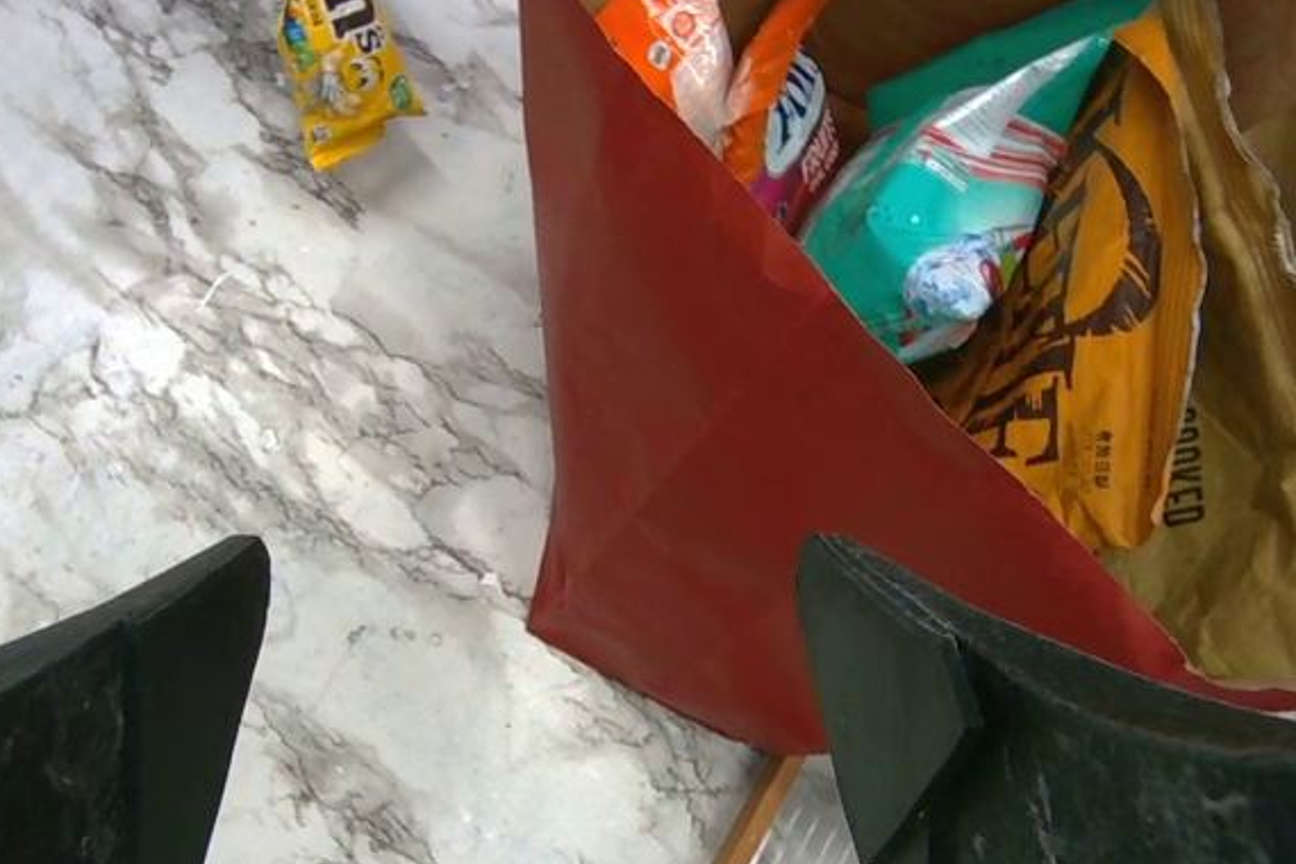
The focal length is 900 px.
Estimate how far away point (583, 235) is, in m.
0.268
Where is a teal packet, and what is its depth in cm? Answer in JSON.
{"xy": [919, 233], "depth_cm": 28.8}
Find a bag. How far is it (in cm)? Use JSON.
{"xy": [733, 419], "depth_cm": 24.4}
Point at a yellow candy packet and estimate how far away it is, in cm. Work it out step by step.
Position in the image: (337, 51)
Opposite edges: (278, 31), (375, 4)
Size in the image = √((375 - 278)² + (31 - 4)²) = 101 px
Actual size ≈ 4.3 cm
Depth = focal length · actual size / size in the image = 900 · 4.3 / 101 = 38.3 cm
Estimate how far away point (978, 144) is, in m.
0.302
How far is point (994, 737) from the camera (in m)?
0.083
